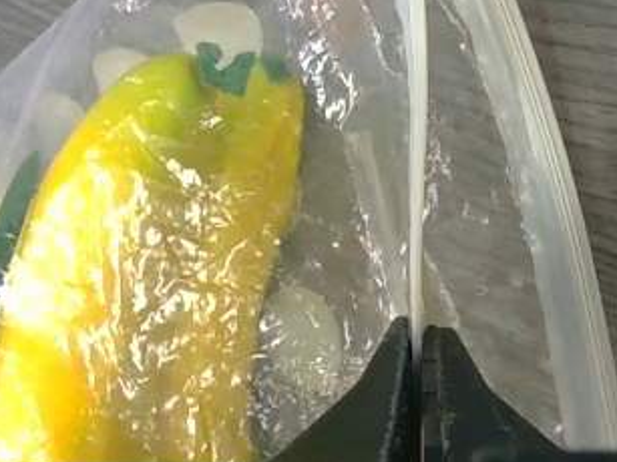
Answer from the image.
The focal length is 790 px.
camera to the bag near 308,5 distance pls
7.4 inches
For the log: distance between the surface at 489,252 and the bag near 308,5?
2.8 inches
I want to know how far the surface at 439,306 is from the camera.
7.0 inches
Estimate the distance that separates the surface at 539,73 and the surface at 439,9.
1.0 inches
